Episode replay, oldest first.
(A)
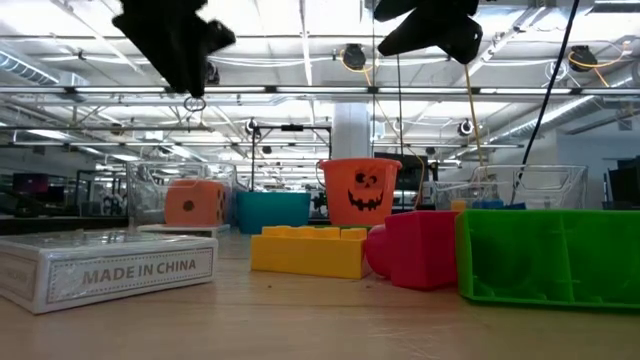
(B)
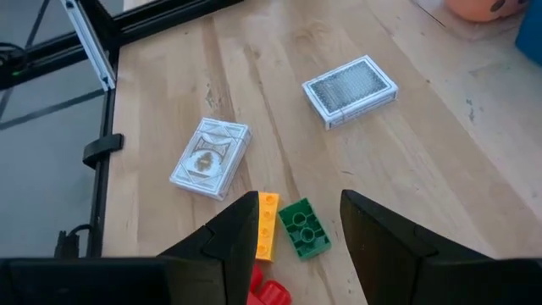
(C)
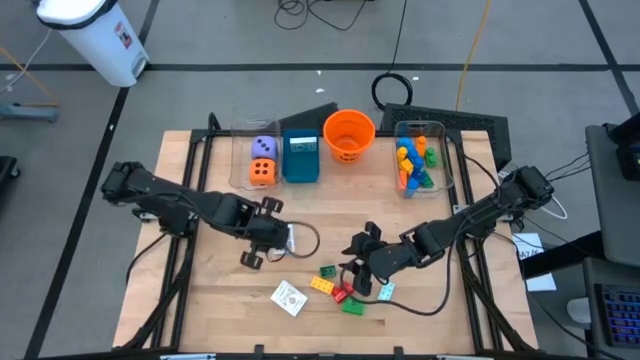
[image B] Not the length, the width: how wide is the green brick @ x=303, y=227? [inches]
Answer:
1.2
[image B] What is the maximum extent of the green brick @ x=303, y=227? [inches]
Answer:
1.9
